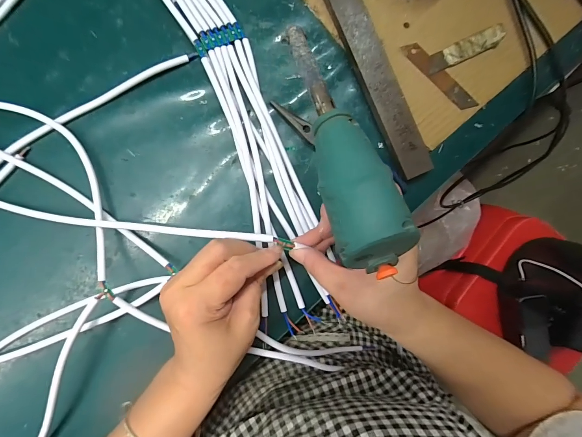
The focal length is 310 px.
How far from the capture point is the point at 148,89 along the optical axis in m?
0.302

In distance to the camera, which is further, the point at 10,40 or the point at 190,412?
the point at 10,40

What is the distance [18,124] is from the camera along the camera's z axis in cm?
28.6

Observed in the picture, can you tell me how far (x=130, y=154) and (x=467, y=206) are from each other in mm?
549

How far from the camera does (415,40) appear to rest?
31.4cm

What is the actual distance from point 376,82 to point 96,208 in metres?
0.287

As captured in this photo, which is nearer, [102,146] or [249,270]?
[249,270]

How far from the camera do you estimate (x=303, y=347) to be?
0.392 metres

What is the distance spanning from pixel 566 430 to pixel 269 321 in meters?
0.258

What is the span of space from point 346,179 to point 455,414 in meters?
0.221

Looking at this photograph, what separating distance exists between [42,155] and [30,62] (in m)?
0.092

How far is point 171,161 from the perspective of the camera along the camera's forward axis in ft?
0.978

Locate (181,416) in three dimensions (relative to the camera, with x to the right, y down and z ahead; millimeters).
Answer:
(-82, 148, 231)

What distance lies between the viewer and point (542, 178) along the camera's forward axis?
3.865ft

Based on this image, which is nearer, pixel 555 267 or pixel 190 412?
pixel 190 412

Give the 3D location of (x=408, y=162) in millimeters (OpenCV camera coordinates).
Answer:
(114, -54, 299)

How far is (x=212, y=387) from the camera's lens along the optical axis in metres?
0.231

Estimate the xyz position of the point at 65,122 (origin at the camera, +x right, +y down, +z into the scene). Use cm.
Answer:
(-21.3, -9.0, 29.1)

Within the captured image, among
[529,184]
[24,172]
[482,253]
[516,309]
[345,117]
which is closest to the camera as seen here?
[345,117]

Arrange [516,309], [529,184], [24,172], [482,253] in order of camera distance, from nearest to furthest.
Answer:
[24,172]
[516,309]
[482,253]
[529,184]

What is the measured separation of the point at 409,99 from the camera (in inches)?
12.27

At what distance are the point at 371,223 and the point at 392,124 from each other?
0.591ft

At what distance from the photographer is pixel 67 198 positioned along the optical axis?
0.289m
